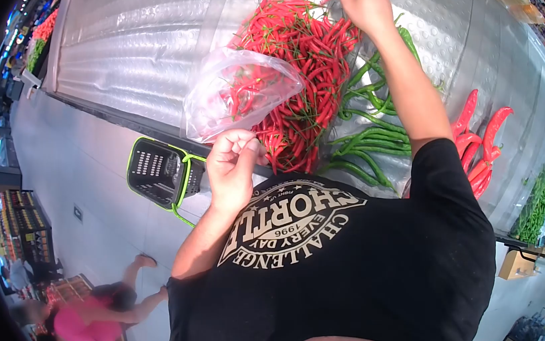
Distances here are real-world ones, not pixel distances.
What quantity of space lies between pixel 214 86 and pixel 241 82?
77 mm

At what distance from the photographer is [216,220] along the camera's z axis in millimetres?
313

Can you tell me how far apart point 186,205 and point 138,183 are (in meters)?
0.45

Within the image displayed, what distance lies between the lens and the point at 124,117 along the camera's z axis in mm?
665

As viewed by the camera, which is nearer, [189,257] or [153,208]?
[189,257]

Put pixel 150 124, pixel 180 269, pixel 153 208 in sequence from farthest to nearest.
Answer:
pixel 153 208 → pixel 150 124 → pixel 180 269

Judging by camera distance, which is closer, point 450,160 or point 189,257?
point 450,160

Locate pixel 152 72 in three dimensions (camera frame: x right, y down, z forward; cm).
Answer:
(-43.4, -33.8, 57.9)

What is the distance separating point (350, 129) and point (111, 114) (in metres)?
0.95

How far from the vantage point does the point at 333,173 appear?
56.7cm

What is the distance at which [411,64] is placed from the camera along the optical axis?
241mm

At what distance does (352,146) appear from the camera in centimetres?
49.1

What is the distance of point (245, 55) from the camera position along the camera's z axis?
1.134 ft

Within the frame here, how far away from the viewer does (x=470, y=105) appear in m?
0.34

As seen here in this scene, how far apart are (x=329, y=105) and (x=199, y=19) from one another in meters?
0.46

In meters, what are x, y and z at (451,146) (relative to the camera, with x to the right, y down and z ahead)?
(0.292, -0.038, 0.241)

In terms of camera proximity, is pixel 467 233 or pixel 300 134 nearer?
pixel 467 233

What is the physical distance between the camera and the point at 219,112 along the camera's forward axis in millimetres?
504

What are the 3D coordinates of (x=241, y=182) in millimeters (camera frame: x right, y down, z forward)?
(-42, 17, 284)

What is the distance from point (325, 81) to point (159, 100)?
55.1cm

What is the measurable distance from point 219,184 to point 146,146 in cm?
128.1

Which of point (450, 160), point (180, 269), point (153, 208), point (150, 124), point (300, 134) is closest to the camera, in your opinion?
point (450, 160)

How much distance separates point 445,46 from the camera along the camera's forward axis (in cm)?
32.3
